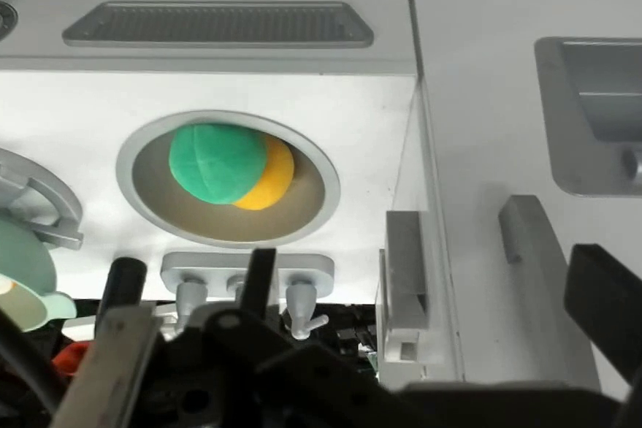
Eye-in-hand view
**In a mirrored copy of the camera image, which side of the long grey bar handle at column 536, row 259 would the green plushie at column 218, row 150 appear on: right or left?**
Right

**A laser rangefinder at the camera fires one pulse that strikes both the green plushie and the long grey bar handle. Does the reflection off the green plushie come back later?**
Yes

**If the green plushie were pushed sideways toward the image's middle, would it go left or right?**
Right

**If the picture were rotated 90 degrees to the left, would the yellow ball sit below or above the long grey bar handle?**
Below

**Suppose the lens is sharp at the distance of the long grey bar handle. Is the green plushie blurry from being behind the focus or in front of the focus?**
Behind the focus

